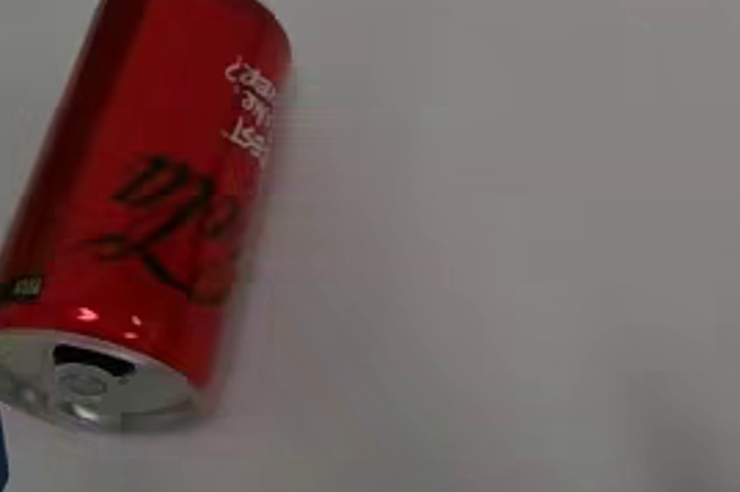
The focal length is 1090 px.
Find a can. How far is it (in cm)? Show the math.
Pixel: (130, 204)
Edges: (35, 167), (254, 240)
Span in the image = √((254 − 35)² + (240 − 167)²) = 231 px
Physical span ≈ 5.2 cm
Depth = focal length × physical span / span in the image = 1090 × 5.2 / 231 = 24.5 cm
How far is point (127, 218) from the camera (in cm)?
22.8
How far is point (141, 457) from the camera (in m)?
0.247
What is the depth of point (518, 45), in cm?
31.5
